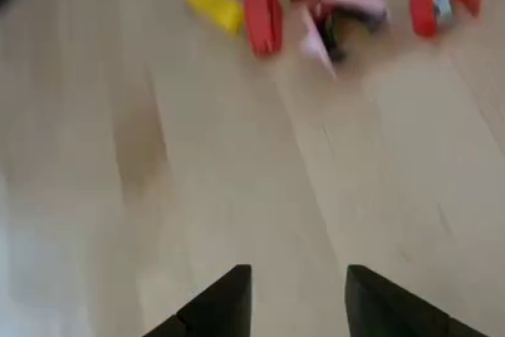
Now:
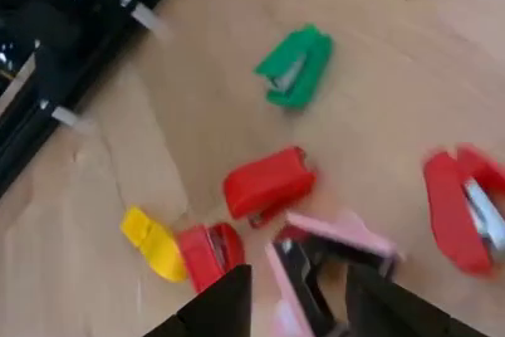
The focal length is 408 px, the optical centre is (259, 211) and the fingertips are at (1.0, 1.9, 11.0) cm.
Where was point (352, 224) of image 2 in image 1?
out of view
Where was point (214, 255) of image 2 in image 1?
[265, 17]
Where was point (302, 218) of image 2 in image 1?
out of view
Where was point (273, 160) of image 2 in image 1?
out of view
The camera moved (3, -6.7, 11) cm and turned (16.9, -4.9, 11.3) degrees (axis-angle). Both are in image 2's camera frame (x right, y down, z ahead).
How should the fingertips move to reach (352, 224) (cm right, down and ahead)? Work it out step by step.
Same point in image 1: out of view, so can't triangulate
Depth by eye ~ 16.0 cm
Right of the camera = (x - centre x) * depth / focal length = (352 - 259) * 16.0 / 408 = 3.6 cm
Down from the camera = (y - centre y) * depth / focal length = (224 - 211) * 16.0 / 408 = 0.5 cm
From the fingertips = (right, down, depth) - fingertips = (3.6, 0.5, 16.0) - (1.0, 1.9, 11.0) = (2.6, -1.4, 5.0) cm
Would the fingertips close on that exact spot? no
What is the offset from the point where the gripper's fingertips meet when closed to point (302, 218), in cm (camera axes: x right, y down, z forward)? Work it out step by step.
Same point in image 1: out of view, so can't triangulate
Depth by eye ~ 16.1 cm
Right of the camera = (x - centre x) * depth / focal length = (302 - 259) * 16.1 / 408 = 1.7 cm
Down from the camera = (y - centre y) * depth / focal length = (218 - 211) * 16.1 / 408 = 0.3 cm
From the fingertips = (right, down, depth) - fingertips = (1.7, 0.3, 16.1) - (1.0, 1.9, 11.0) = (0.7, -1.6, 5.1) cm
Would the fingertips close on that exact spot? no
